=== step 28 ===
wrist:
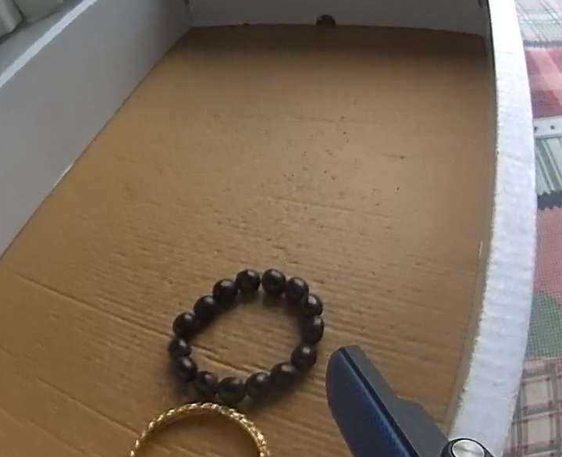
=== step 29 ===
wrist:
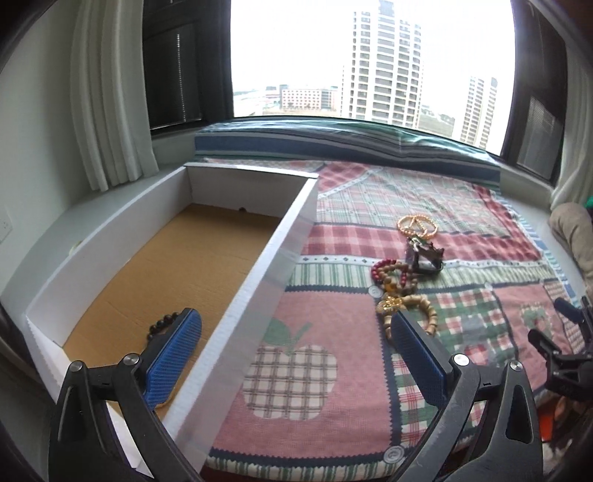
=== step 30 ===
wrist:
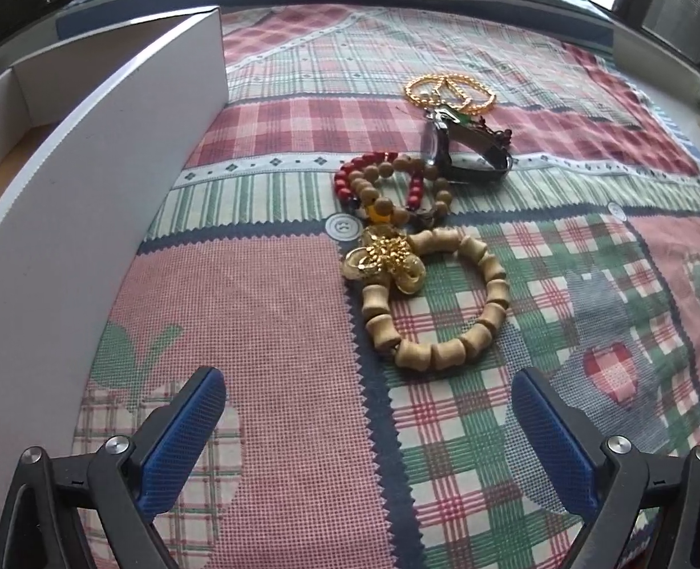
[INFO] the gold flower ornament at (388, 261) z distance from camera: 19 cm
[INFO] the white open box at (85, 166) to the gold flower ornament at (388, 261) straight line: 17 cm
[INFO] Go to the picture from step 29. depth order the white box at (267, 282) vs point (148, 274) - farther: point (148, 274)
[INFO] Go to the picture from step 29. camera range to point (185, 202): 49 cm
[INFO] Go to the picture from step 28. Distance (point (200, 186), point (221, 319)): 10 cm
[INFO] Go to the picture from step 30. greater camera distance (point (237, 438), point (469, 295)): point (469, 295)
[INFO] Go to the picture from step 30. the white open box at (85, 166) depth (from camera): 13 cm
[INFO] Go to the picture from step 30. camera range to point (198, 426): 9 cm
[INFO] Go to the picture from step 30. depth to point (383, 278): 19 cm
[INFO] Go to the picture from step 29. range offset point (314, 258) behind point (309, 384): 16 cm
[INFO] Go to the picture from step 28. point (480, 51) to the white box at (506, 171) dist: 25 cm
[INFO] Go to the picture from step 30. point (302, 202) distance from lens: 23 cm
